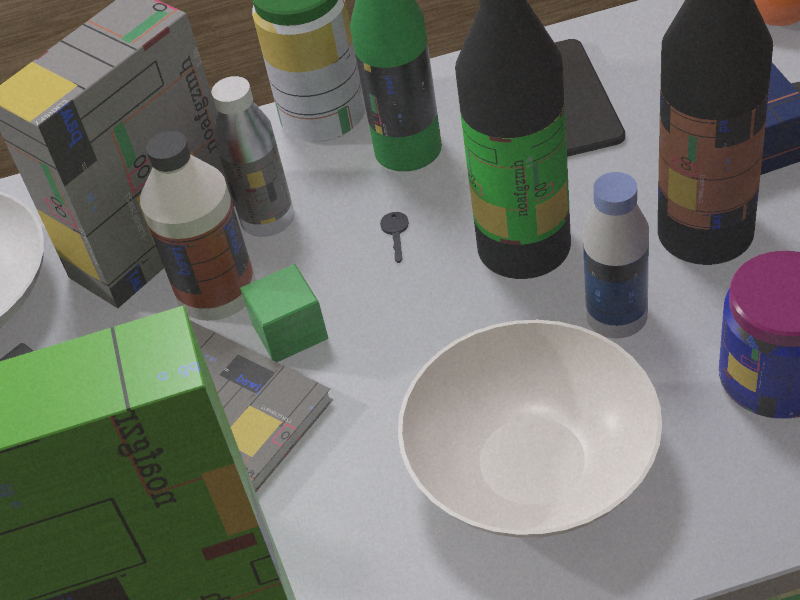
Give me the range from the camera to the cube at [284, 313]. I need it in centimetres. Format: JSON
Answer: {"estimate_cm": 100.7}
Tell me how far it is between the key at [395, 230] and the bottle at [251, 160]. I need it in centimetres. Format: JSON
Answer: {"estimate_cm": 13.4}
Of the two, the key at [395, 230] and the point at [49, 398], which is closest to the camera? Format: JSON
Answer: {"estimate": "point at [49, 398]"}
